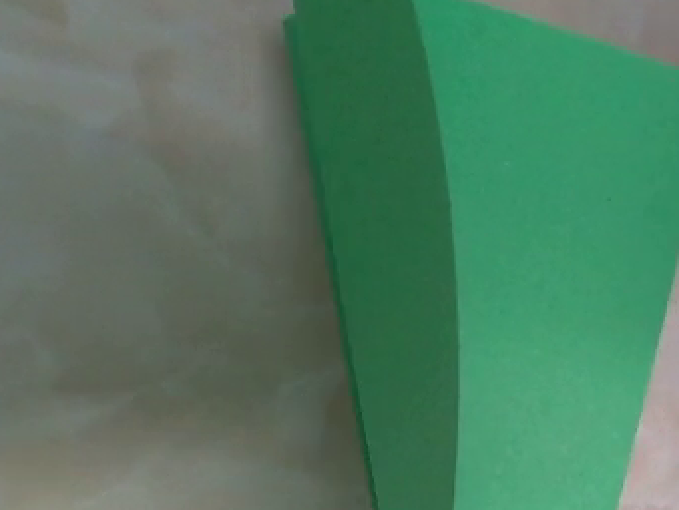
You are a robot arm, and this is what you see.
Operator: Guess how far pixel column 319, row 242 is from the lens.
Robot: about 16.0cm
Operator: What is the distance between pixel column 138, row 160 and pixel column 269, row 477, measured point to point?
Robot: about 6.3cm
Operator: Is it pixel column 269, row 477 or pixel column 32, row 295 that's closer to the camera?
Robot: pixel column 32, row 295
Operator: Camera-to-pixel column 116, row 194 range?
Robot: about 13.7cm
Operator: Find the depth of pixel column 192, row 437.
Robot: about 14.2cm
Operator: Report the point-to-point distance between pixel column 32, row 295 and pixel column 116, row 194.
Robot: about 2.2cm
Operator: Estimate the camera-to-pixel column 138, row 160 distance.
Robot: about 14.0cm
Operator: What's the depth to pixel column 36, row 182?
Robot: about 13.0cm
